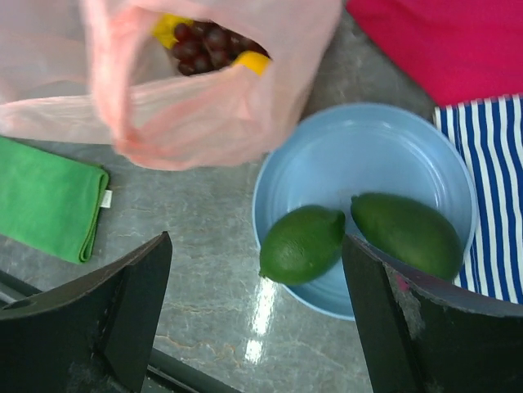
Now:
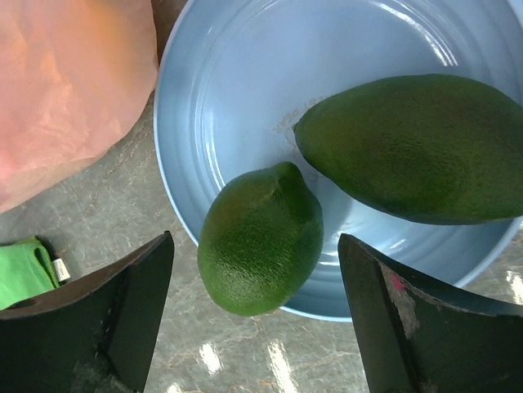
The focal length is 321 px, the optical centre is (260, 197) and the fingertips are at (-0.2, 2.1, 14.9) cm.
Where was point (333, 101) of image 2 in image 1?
[383, 196]
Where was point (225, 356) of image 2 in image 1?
[209, 317]
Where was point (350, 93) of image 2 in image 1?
[393, 197]
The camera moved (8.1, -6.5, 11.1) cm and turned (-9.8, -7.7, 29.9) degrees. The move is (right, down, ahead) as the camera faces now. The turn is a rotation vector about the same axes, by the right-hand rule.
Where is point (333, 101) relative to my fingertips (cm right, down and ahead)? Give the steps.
Same point in image 1: (383, 196)
Lens distortion: small
Without the rotation = (383, 196) rotated by (9.8, 7.7, -29.9) degrees = (405, 62)
Shift in x = 405 - 333 = 72 px
Pixels from centre = 405 - 260 = 145 px
Depth = (focal length * move right - pixels from centre * move ahead) / shift = (321 * 8.1 - 145 * 11.1) / 72 = (2600.1 - 1609.5) / 72 = 990.6 / 72 = 13.8 cm
Right of the camera = (x - centre x) * depth / focal length = (333 - 260) * 13.8 / 321 = 3.1 cm
Down from the camera = (y - centre y) * depth / focal length = (101 - 197) * 13.8 / 321 = -4.1 cm
Offset = (right, down, depth) - fingertips = (3.1, -4.1, 13.8) - (-0.2, 2.1, 14.9) = (3.3, -6.2, -1.1) cm
Between the fingers? no
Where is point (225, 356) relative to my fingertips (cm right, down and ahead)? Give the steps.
Same point in image 1: (209, 317)
Lens distortion: small
Without the rotation = (209, 317) rotated by (9.8, 7.7, -29.9) degrees = (302, 258)
Shift in y = 258 - 356 = -98 px
Pixels from centre = 258 - 197 = 61 px
Depth = (focal length * move down - pixels from centre * move ahead) / shift = (321 * (-6.5) - 61 * 11.1) / (-98) = (-2086.5 - 677.1) / (-98) = -2763.6 / (-98) = 28.2 cm
Right of the camera ≈ -3.1 cm
Down from the camera ≈ 14.1 cm
Offset = (right, down, depth) - fingertips = (-3.1, 14.1, 28.2) - (-0.2, 2.1, 14.9) = (-2.9, 12.0, 13.3) cm
Between the fingers? no
